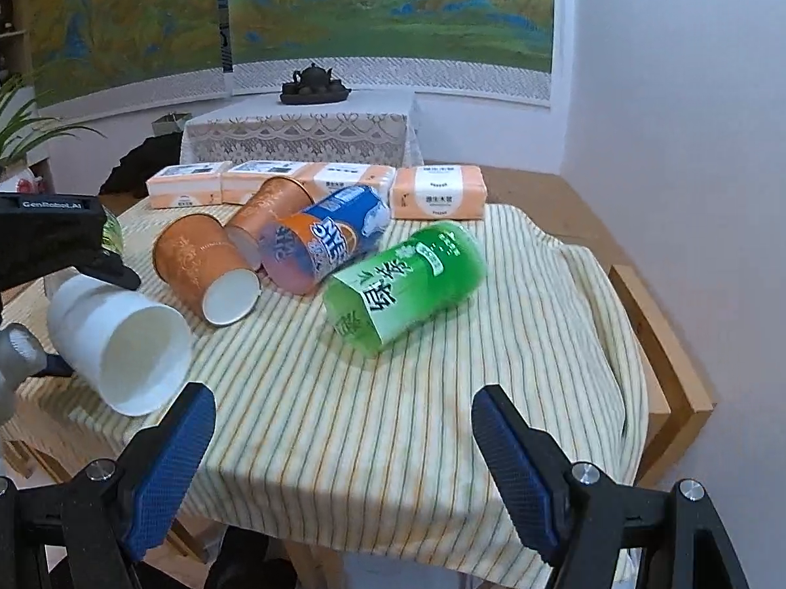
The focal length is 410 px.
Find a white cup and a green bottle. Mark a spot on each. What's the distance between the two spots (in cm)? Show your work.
White cup: pixel (127, 342), depth ≈ 21.5 cm
Green bottle: pixel (378, 298), depth ≈ 25.7 cm
Gap across the image ≈ 15.3 cm
Depth gap = 25.7 - 21.5 = 4.2 cm
Distance = √(gap across the image² + depth gap²) = √(15.3² + 4.2²) = 15.9 cm
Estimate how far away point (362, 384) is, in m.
0.26
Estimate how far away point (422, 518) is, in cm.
18.8
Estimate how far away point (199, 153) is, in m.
1.23
